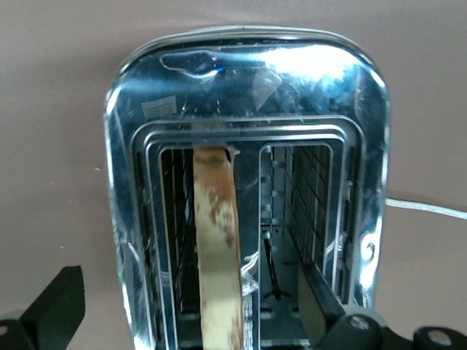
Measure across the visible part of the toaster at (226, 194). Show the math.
Real size ≈ 15.0 cm
Edges: (109, 195), (384, 193)
Apparent size = √((384 - 109)² + (195 - 193)²) = 275 px
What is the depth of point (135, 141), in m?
0.186
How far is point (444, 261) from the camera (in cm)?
41.2
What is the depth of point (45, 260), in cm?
42.3
